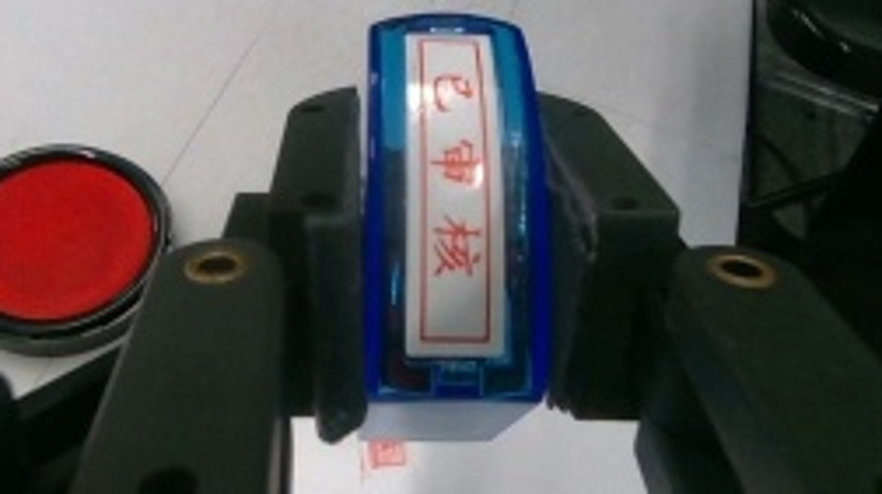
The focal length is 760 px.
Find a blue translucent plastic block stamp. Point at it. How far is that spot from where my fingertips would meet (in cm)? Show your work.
Where the fingertips would meet: at (418, 194), depth: about 10.8 cm
Blue translucent plastic block stamp: at (453, 162), depth: about 9.7 cm
Ahead = object depth - fingertip depth = 9.7 - 10.8 = -1.1 cm
Right of the fingertips: about 0.4 cm
Down from the fingertips: about -0.4 cm
Distance = sqrt(ahead^2 + right^2 + down^2) = sqrt((-1.1)^2 + 0.4^2 + (-0.4)^2) = 1.2 cm
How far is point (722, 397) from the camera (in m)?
0.067
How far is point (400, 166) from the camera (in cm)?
9.8
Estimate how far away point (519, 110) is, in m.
0.100
